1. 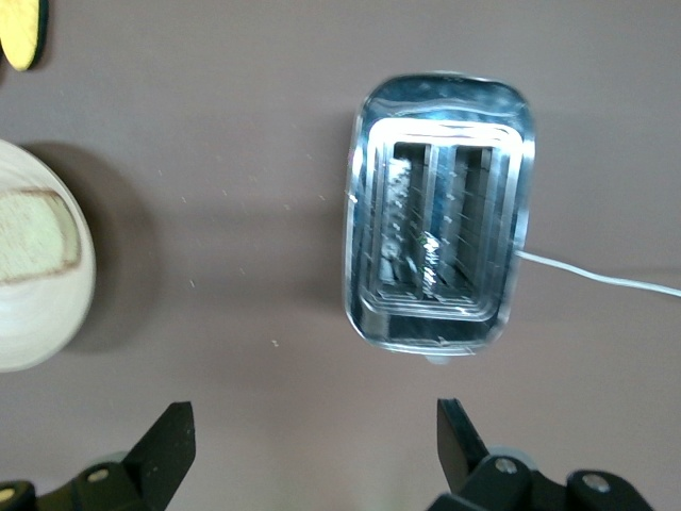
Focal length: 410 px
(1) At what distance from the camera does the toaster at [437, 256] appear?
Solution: 14.4 inches
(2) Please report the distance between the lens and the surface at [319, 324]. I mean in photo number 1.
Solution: 22.8 inches
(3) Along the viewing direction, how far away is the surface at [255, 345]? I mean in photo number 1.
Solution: 23.3 inches
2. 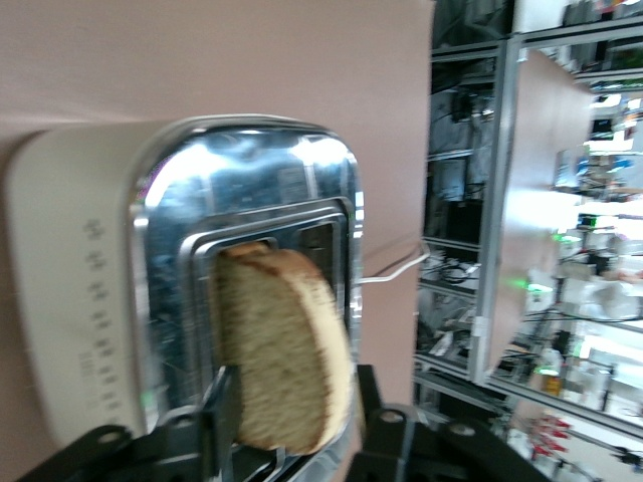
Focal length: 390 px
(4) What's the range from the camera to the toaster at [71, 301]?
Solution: 7.4 inches
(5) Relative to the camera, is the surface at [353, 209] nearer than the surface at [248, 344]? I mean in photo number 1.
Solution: yes
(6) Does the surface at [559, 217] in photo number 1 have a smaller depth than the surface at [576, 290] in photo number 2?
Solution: yes
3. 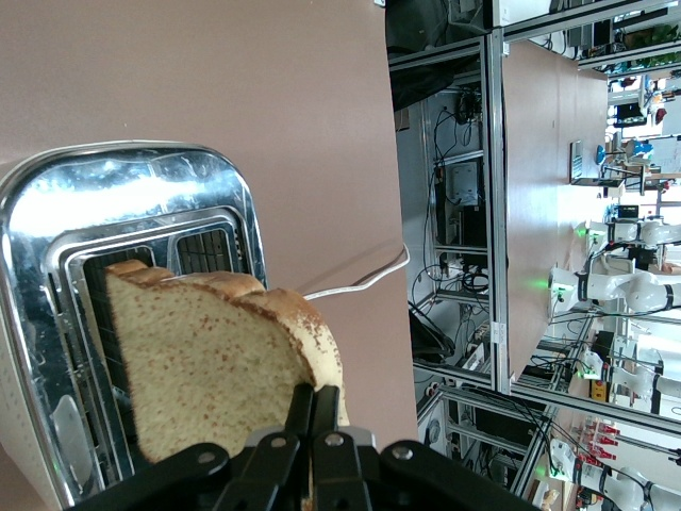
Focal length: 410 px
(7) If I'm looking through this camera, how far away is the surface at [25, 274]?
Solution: 7.3 inches
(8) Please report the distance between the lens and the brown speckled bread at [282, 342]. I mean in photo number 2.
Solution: 6.9 inches
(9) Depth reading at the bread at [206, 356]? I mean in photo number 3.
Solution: 7.1 inches
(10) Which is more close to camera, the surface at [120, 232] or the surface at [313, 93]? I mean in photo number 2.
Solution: the surface at [120, 232]
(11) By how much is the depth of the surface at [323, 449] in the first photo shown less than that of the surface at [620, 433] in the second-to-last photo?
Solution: 22.2 inches
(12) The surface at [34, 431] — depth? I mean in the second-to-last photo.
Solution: 11.1 inches
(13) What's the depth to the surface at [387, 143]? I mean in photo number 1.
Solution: 13.7 inches
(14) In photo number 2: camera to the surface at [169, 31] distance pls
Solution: 12.5 inches
